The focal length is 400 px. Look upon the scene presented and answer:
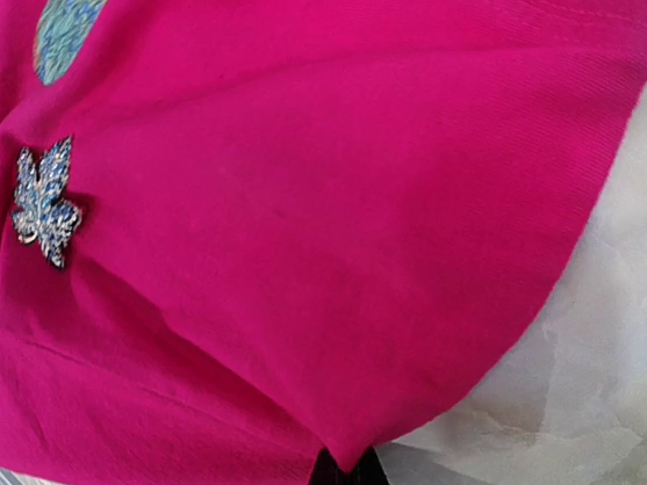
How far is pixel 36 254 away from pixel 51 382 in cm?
4.4

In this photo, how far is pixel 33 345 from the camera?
0.107 m

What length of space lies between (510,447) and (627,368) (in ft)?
0.114

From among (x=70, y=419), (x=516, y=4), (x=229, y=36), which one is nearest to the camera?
(x=516, y=4)

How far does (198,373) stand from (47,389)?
7.0cm

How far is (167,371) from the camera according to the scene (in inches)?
3.75

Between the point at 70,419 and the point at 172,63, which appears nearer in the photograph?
the point at 172,63

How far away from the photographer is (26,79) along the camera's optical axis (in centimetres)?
10.0

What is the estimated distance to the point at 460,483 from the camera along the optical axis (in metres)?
0.087

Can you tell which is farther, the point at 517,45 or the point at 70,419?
the point at 70,419

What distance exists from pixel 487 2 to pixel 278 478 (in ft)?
0.394

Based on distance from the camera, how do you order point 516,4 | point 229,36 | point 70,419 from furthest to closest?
point 70,419 > point 229,36 > point 516,4

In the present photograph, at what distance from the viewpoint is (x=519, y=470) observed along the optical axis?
8.2cm

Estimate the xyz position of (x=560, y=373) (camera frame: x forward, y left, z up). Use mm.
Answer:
(76, -54, -29)

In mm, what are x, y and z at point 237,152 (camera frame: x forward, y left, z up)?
(83, 19, 20)

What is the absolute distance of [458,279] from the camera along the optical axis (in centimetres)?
7.6

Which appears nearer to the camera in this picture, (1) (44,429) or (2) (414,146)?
(2) (414,146)

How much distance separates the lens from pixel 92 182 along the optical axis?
0.098 m

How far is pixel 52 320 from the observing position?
0.343ft

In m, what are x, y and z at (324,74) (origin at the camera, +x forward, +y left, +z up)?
(0.076, 0.000, 0.034)

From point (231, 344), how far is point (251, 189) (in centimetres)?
3.8

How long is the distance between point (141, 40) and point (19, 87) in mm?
59

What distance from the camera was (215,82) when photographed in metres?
0.085
